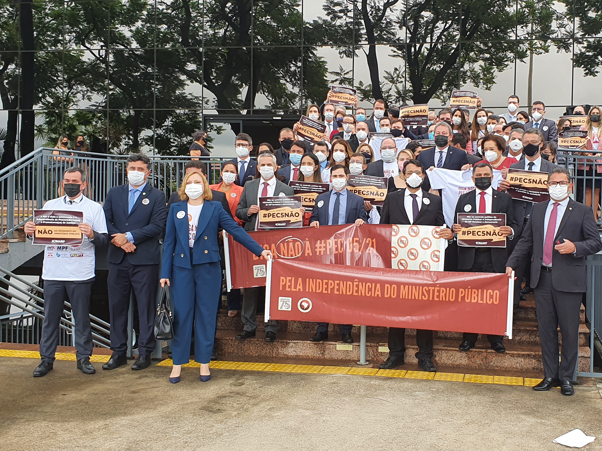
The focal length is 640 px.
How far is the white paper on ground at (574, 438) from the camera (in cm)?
527.0
